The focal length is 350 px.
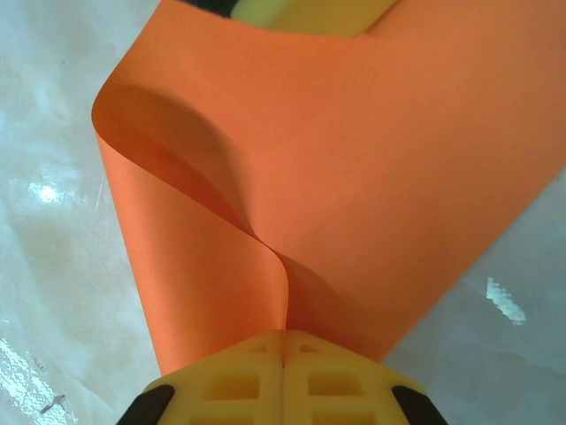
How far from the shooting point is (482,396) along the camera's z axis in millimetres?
84

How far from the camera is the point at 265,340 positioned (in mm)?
83

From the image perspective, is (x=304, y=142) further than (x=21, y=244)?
No

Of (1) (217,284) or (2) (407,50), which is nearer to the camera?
(2) (407,50)

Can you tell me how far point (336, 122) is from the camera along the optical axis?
81 millimetres

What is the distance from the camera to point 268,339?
0.08 m

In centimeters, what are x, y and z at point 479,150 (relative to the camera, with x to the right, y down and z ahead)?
(4.2, -1.4, 7.4)

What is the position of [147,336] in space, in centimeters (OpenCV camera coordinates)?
(-4.2, 3.7, 10.6)

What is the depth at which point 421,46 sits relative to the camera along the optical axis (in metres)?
0.07

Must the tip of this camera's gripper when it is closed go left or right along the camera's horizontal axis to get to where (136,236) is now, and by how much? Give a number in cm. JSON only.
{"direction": "left", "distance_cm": 4.1}

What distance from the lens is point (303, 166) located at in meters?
0.08

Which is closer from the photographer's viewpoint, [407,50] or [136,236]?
[407,50]

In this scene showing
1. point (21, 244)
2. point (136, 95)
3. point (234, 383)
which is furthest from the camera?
point (21, 244)

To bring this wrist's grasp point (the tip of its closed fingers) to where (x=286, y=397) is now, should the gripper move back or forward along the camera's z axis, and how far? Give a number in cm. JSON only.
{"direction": "back", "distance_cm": 3.4}

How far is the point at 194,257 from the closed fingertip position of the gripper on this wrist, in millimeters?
35

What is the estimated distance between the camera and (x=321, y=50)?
7.9 centimetres

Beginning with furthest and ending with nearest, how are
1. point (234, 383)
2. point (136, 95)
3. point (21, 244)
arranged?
point (21, 244) > point (136, 95) > point (234, 383)

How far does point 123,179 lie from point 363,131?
65 mm

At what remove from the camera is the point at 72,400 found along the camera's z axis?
0.12 metres

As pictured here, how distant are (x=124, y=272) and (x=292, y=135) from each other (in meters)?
0.07

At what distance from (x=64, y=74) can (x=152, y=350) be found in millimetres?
84

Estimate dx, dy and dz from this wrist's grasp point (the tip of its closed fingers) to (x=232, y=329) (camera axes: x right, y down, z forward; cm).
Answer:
(-1.5, -0.4, 0.3)

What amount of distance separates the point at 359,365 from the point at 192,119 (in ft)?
0.23

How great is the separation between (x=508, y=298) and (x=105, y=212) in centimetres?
10.8

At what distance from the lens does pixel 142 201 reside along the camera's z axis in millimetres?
94

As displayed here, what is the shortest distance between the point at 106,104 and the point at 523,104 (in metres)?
0.10

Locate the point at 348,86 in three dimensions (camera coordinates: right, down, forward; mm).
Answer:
(15, -29, 79)
